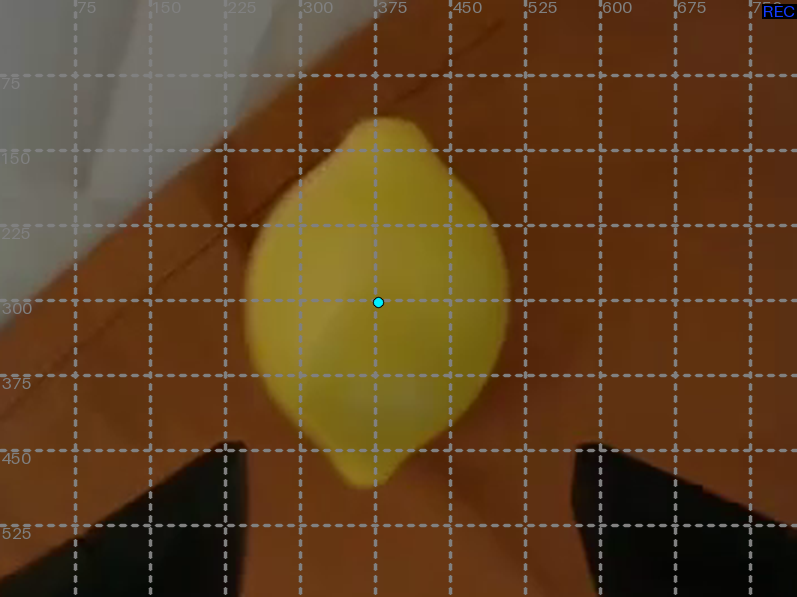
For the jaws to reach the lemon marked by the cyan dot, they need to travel 0.6 cm to the left, 2.7 cm up and 0.6 cm forward.
